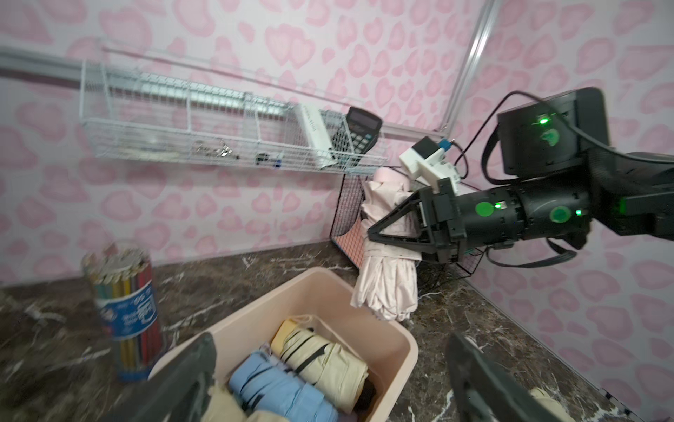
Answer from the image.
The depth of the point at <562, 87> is 0.607 meters.
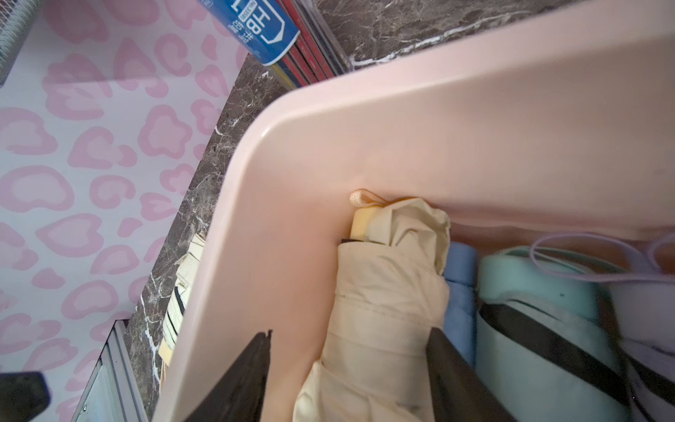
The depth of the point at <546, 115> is 0.067 meters.
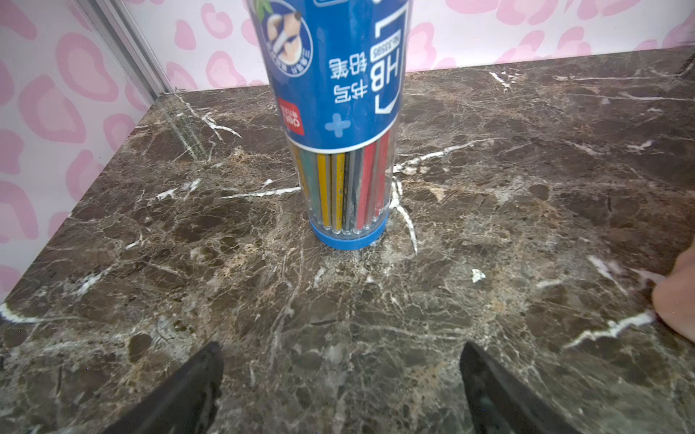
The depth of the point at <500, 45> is 0.347 meters.
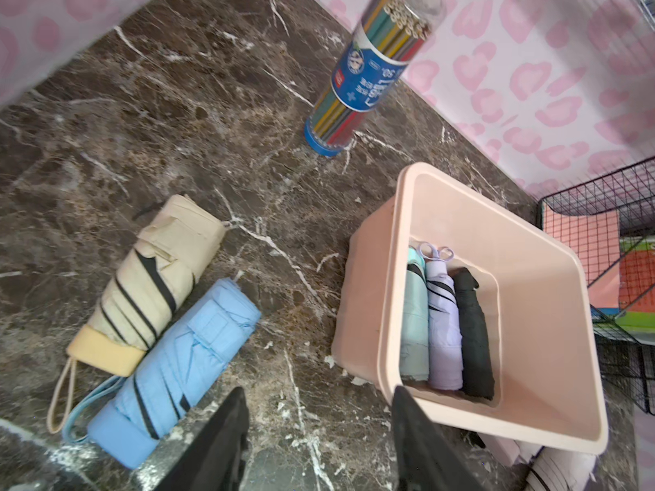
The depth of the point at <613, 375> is 0.594 meters.
